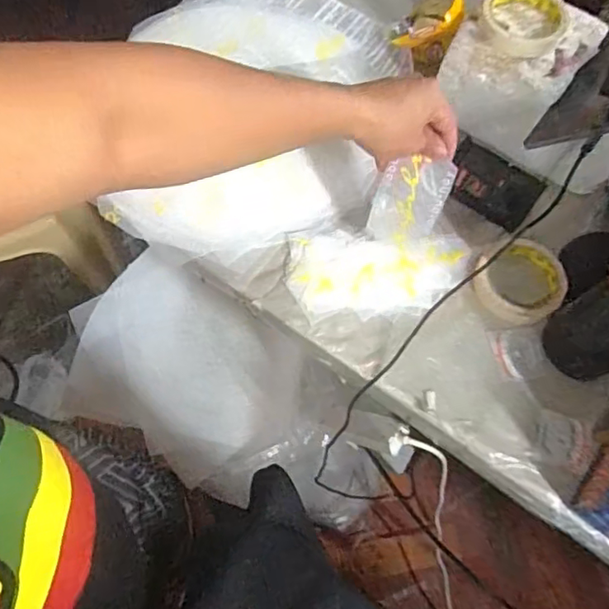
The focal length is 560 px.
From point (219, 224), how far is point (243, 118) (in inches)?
11.12

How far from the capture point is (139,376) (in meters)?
0.891

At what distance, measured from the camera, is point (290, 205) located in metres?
0.674

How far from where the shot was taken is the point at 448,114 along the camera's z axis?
50.9 cm

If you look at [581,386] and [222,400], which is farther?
[222,400]

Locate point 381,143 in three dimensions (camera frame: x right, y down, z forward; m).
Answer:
(0.066, -0.138, 0.488)

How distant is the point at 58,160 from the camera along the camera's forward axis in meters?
0.247

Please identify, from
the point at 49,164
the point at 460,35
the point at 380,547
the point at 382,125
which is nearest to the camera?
the point at 49,164

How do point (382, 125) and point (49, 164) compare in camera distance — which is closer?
point (49, 164)

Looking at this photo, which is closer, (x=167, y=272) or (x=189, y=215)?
(x=189, y=215)

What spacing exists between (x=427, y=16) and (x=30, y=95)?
636 millimetres

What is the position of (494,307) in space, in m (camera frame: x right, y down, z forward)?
(0.205, 0.003, 0.626)

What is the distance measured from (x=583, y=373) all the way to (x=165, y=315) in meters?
0.611

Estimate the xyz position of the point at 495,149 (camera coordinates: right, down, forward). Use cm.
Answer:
(24.0, -19.6, 72.7)

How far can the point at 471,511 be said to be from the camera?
1307mm

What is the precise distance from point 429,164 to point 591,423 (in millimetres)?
313

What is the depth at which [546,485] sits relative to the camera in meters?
0.571

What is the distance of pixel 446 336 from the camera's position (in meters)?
0.620

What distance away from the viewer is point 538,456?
58.5 cm

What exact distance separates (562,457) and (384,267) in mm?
266

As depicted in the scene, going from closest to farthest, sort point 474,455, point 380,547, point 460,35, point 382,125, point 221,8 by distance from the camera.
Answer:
point 382,125, point 474,455, point 460,35, point 221,8, point 380,547

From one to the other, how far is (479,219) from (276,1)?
1.413 ft

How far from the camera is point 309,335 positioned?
61.2 centimetres
